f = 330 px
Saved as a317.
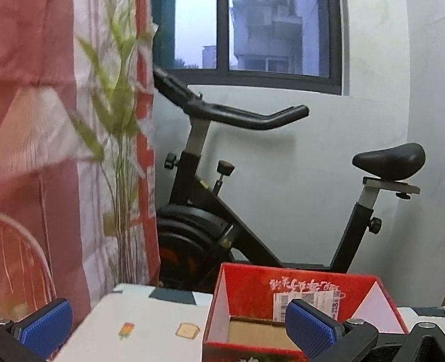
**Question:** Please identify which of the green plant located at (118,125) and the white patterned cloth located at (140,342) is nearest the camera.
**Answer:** Comparing how far the green plant located at (118,125) and the white patterned cloth located at (140,342) are from the camera, the nearer is the white patterned cloth.

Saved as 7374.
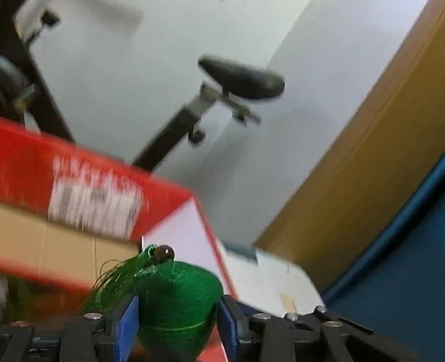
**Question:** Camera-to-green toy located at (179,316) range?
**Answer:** The estimated depth of the green toy located at (179,316) from the camera is 128 millimetres.

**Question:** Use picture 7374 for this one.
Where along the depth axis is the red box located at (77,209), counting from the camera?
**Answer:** The estimated depth of the red box located at (77,209) from the camera is 417 millimetres.

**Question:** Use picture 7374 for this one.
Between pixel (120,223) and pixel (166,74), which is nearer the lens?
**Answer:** Checking pixel (166,74) against pixel (120,223), the one with less depth is pixel (120,223).

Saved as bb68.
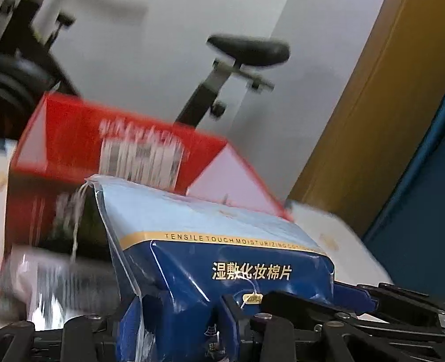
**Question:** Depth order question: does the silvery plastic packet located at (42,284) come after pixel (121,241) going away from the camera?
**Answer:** yes

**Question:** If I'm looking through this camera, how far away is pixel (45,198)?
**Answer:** Pixel (45,198) sits 240 millimetres from the camera.

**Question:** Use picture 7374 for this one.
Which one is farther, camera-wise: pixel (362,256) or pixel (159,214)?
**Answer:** Between pixel (362,256) and pixel (159,214), the more distant from the lens is pixel (362,256).

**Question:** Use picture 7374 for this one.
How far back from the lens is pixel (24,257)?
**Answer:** The scene depth at pixel (24,257) is 336 millimetres.

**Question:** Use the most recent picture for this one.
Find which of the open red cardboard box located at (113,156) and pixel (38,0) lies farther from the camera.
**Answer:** Measured from the camera, the farther of the open red cardboard box located at (113,156) and pixel (38,0) is pixel (38,0).

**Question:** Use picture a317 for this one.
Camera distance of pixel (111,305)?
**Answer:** Seen from the camera, pixel (111,305) lies at a depth of 606 millimetres.

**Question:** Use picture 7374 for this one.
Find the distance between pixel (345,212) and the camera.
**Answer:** Seen from the camera, pixel (345,212) lies at a depth of 753 millimetres.

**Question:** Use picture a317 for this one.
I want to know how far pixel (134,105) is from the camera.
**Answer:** The distance between the camera and pixel (134,105) comes out to 778 millimetres.

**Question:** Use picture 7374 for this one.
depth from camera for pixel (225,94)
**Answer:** The distance between the lens and pixel (225,94) is 852 millimetres.

